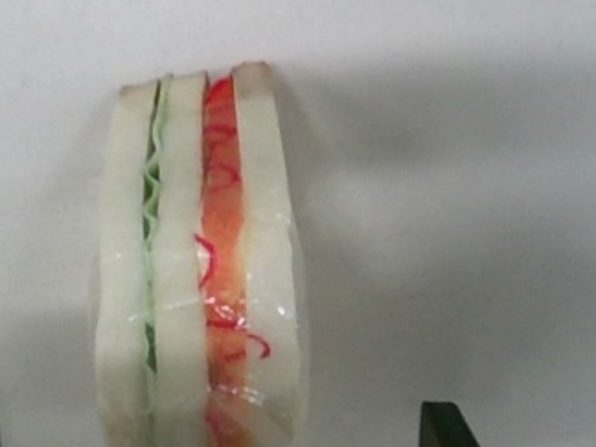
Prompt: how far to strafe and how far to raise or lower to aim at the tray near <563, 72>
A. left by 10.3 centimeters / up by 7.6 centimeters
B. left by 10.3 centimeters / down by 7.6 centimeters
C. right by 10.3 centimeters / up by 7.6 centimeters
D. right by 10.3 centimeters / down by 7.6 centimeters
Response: C. right by 10.3 centimeters / up by 7.6 centimeters

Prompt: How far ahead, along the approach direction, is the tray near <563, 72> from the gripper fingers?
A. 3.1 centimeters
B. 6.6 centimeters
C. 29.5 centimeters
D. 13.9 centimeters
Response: B. 6.6 centimeters

